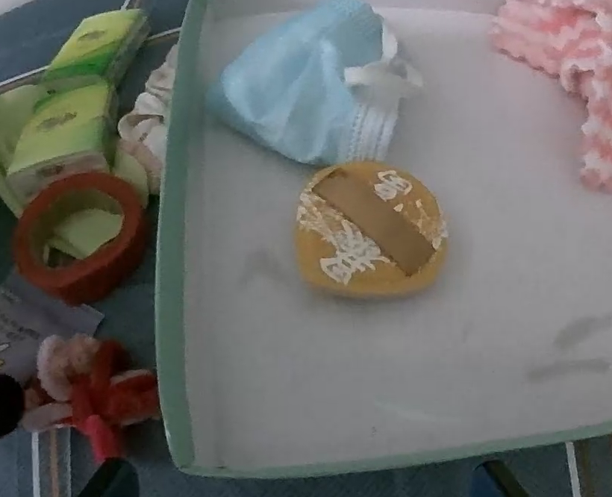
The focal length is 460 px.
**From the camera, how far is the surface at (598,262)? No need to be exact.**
It's 16 cm away.

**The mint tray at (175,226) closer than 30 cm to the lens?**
yes

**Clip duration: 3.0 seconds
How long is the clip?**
The clip lasts 3.0 seconds.

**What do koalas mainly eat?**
Koalas mainly eat eucalyptus leaves.

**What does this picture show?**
A shallow box with a pale green rim holds a light blue face mask, a yellowish object with white markings and a brown strip, and some pink ruffled fabric, while a roll of reddish tape, green packets and a small red figure lie beside it.

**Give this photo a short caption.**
Small items in and beside a box

